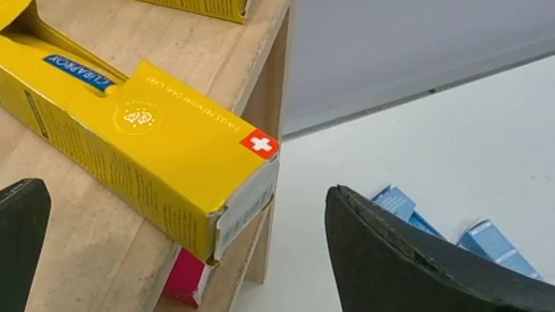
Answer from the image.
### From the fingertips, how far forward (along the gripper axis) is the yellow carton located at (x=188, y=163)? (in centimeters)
1.2 cm from the fingertips.

